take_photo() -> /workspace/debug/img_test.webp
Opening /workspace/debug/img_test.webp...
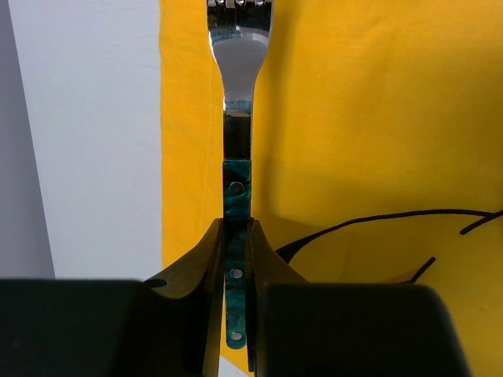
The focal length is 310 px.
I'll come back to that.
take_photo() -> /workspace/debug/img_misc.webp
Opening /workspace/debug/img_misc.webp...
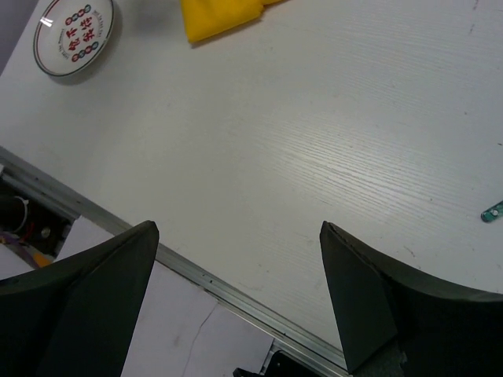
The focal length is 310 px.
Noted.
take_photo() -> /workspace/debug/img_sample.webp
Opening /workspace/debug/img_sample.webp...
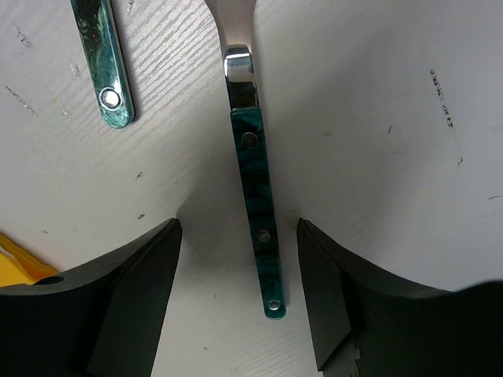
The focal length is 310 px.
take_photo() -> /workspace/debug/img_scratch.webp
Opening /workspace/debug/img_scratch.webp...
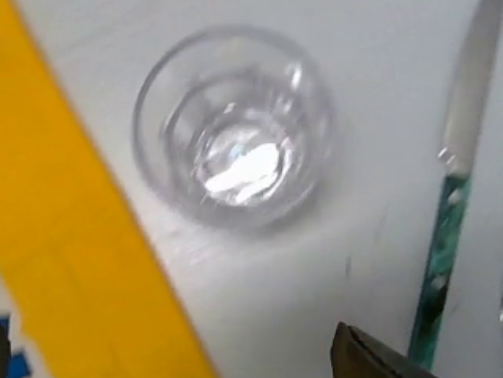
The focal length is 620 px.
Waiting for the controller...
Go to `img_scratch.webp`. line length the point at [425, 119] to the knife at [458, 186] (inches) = 1.6
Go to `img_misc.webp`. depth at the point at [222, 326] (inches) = 16.3
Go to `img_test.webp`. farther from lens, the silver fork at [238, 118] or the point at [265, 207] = point at [265, 207]
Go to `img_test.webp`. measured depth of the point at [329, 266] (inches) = 5.6
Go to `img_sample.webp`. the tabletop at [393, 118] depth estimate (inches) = 5.1
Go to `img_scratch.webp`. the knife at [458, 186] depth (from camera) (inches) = 13.4
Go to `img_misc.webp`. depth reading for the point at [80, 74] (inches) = 23.3
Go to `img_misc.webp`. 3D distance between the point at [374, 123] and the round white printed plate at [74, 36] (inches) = 23.7
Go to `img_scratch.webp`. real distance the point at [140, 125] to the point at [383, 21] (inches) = 5.6
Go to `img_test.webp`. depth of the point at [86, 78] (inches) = 10.1
